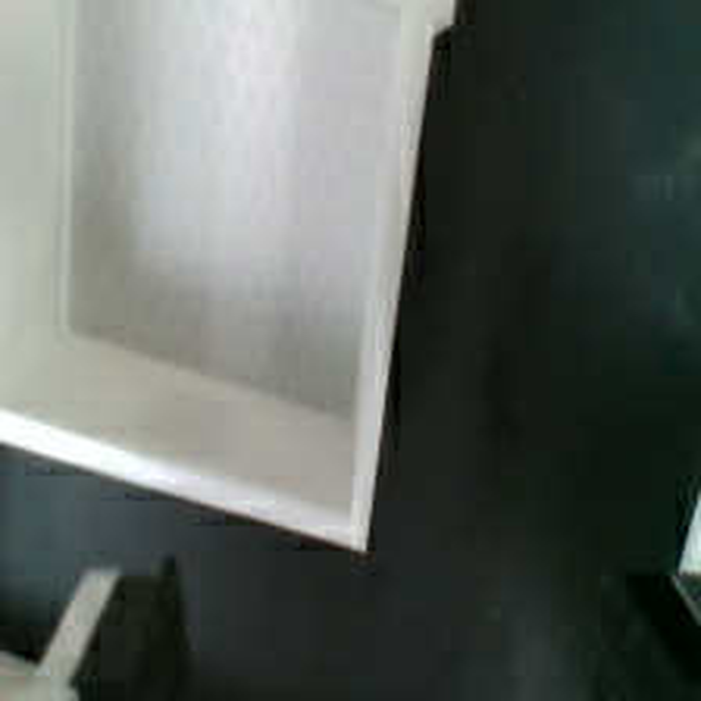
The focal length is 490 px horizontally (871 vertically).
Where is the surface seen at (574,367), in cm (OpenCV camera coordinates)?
(7.5, 0.4, 16.9)

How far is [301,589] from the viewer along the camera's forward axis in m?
0.181

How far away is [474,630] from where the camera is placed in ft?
0.605

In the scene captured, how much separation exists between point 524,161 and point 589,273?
0.103 ft

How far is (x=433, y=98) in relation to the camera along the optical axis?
15.4cm

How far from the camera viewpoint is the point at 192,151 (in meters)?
0.156

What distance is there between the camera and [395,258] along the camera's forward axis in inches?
4.78

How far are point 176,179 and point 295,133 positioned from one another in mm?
39

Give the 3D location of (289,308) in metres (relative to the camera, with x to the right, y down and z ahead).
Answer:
(-0.022, -0.007, 0.164)

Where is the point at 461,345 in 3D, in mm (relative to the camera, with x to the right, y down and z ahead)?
(36, 0, 167)

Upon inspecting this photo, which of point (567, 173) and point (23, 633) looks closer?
point (567, 173)

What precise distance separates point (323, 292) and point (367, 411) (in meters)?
0.044

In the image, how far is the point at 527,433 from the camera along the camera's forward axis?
0.172 metres

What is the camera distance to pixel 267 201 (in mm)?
159

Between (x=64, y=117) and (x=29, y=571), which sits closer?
(x=64, y=117)

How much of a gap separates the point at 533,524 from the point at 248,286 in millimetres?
111

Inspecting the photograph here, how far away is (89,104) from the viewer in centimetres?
15.3

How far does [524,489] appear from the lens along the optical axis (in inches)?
6.92

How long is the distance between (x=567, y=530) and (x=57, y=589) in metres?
0.185

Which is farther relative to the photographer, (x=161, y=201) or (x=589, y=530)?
(x=589, y=530)

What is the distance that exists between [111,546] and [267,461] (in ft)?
0.244
